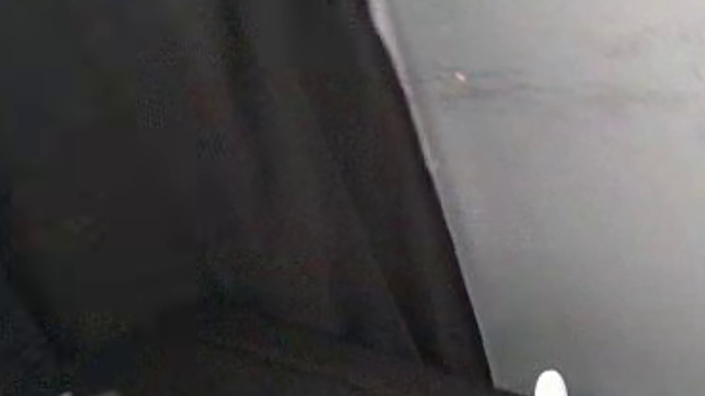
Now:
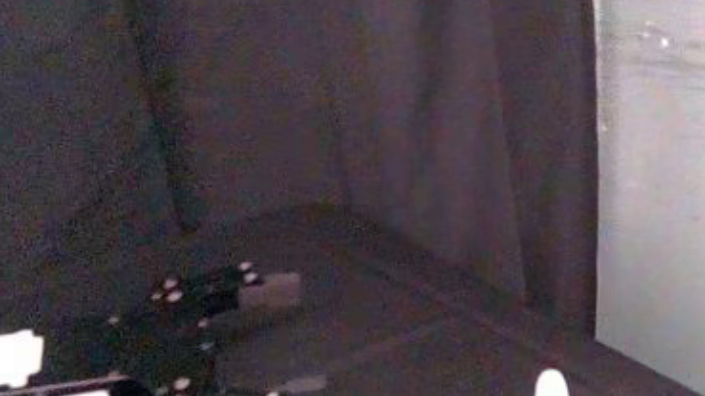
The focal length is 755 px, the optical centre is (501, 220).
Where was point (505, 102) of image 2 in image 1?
[338, 163]
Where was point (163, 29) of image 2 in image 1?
out of view
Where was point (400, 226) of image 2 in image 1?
[272, 300]
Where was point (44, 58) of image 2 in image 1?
out of view
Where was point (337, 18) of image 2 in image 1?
[155, 128]
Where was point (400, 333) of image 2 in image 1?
out of view
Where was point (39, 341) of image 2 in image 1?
out of view
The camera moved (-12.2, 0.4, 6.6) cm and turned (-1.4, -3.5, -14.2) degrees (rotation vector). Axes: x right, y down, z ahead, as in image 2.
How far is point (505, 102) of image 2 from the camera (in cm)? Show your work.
In image 1: (338, 163)
Lens distortion: small
With the camera's turn undone = (338, 163) rotated by (1.4, 3.5, 14.2) degrees = (406, 113)
Shift in x = 406 - 505 = -99 px
Pixels from centre = 406 - 501 = -95 px
Depth = (focal length * move right - pixels from centre * move ahead) / shift = (755 * (-12.2) - (-95) * 6.6) / (-99) = (-9211 - (-627)) / (-99) = -8584 / (-99) = 86.7 cm
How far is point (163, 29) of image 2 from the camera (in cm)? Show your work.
In image 1: out of view, so can't triangulate
Estimated depth ≈ 69.7 cm
